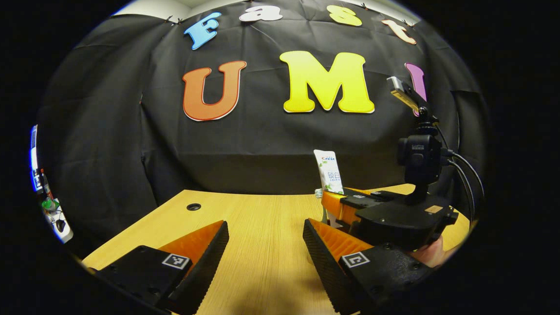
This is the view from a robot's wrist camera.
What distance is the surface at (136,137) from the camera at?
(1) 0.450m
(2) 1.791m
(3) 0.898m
1
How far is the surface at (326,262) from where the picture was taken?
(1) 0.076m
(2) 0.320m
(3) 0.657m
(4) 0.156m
1
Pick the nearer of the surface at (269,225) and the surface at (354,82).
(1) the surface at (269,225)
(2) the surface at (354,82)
1
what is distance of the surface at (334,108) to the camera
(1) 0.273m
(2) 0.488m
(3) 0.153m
2
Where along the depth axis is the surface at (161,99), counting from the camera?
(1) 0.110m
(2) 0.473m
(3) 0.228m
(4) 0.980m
2
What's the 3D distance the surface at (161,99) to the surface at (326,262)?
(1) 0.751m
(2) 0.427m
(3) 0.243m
1
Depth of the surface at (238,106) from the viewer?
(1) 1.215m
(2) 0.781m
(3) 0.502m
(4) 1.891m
3
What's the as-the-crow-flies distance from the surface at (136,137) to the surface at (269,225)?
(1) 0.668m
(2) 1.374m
1
